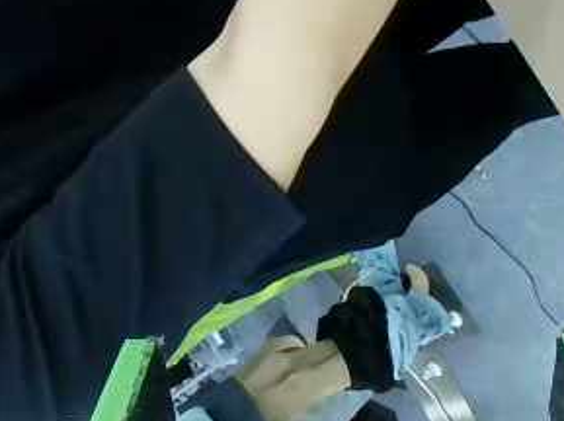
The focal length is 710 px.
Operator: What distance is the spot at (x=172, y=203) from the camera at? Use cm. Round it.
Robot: approximately 35 cm
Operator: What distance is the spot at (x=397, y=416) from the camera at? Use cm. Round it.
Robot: approximately 298 cm
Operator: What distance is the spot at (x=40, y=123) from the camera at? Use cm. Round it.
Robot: approximately 42 cm
